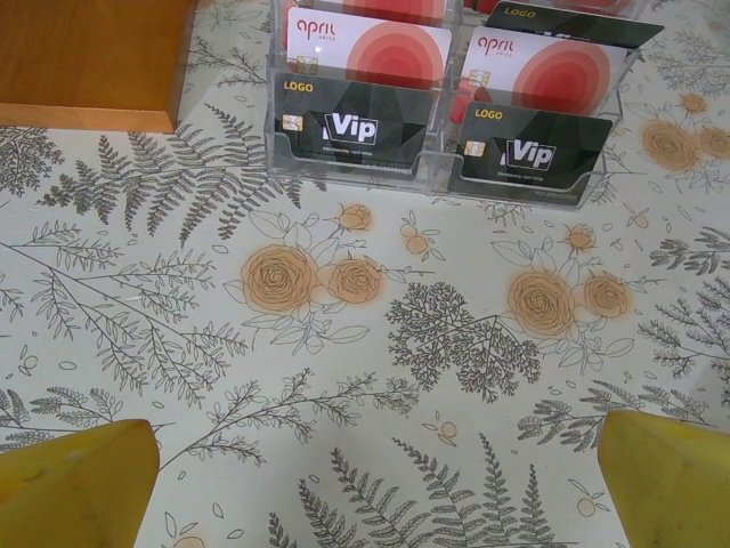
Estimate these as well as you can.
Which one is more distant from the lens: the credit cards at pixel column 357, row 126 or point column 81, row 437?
The credit cards at pixel column 357, row 126.
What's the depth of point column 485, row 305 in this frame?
248 mm.
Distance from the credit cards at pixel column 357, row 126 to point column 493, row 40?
84 mm.
